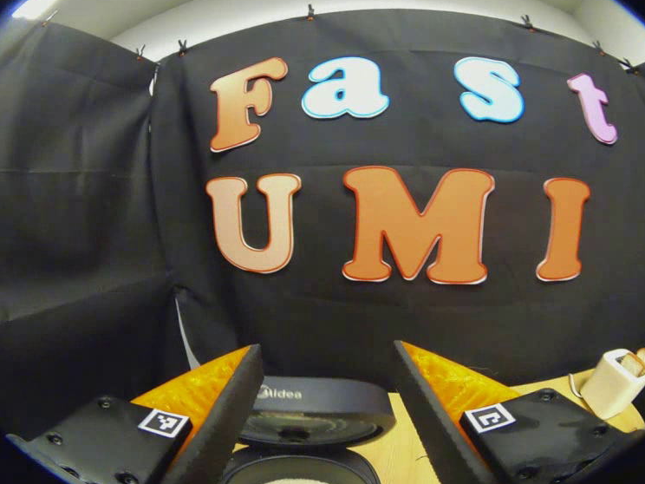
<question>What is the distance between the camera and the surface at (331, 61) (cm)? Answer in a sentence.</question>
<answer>The camera is separated from the surface at (331, 61) by 60.3 centimeters.</answer>
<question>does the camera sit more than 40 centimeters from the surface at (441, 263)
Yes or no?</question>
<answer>Yes</answer>
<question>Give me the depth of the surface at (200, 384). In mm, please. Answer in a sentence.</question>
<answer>The depth of the surface at (200, 384) is 96 millimeters.</answer>
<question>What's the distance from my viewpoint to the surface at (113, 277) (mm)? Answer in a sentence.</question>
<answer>The estimated depth of the surface at (113, 277) from the camera is 660 millimeters.</answer>
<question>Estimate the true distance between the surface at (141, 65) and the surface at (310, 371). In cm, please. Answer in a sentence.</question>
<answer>The straight-line distance between the surface at (141, 65) and the surface at (310, 371) is 143.0 centimeters.</answer>
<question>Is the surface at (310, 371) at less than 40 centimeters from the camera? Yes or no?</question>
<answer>No</answer>
